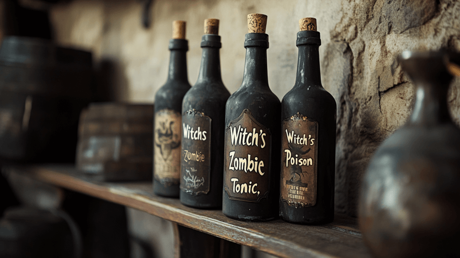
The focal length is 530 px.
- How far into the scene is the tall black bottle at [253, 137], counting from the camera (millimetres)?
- 750mm
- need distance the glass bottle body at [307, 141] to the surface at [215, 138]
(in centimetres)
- 15.7cm
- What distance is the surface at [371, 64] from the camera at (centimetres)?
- 81.4cm
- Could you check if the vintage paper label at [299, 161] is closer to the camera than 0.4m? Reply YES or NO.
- NO
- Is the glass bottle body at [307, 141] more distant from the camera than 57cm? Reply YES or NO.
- YES
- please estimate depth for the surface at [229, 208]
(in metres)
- 0.767m
